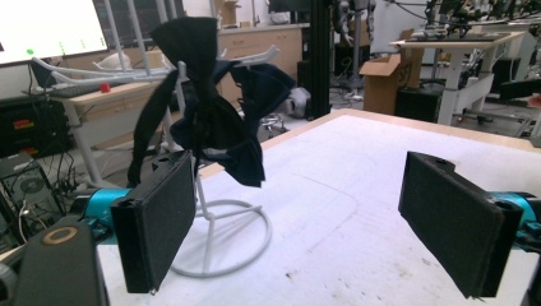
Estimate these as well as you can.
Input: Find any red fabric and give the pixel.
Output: Not found
Input: Find any dark fabric and give the pixel.
Output: (218, 107)
